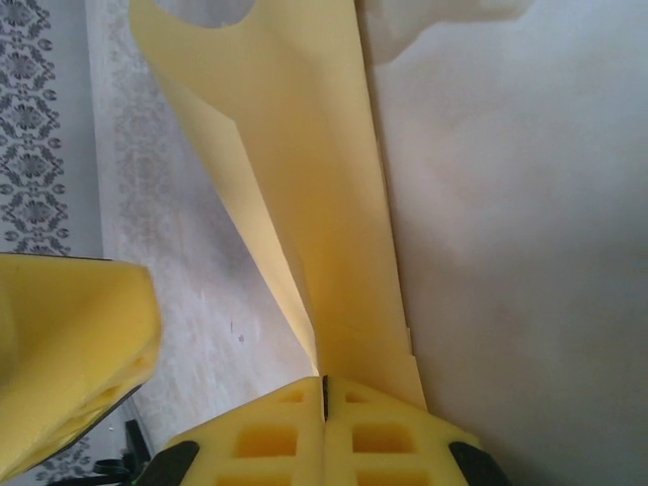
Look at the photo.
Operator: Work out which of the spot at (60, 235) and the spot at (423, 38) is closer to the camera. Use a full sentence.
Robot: Of the spot at (60, 235) and the spot at (423, 38), nearest the camera position is the spot at (423, 38).
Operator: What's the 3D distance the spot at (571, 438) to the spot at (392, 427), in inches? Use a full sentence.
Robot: The spot at (392, 427) lies at a distance from the spot at (571, 438) of about 1.1 inches.
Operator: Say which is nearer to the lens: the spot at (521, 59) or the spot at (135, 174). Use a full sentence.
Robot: Of the spot at (521, 59) and the spot at (135, 174), the lower depth value goes to the spot at (521, 59).
